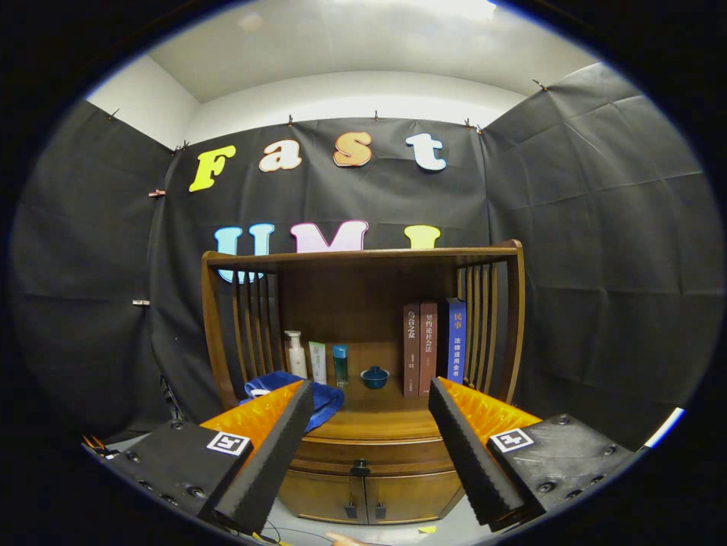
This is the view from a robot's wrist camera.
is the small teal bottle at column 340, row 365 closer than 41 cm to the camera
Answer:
No.
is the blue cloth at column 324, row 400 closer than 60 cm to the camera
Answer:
Yes.
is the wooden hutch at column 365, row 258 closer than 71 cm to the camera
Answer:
Yes.
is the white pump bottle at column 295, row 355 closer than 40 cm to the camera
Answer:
No.
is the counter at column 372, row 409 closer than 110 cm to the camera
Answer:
Yes.
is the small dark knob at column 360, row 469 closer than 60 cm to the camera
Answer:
Yes.
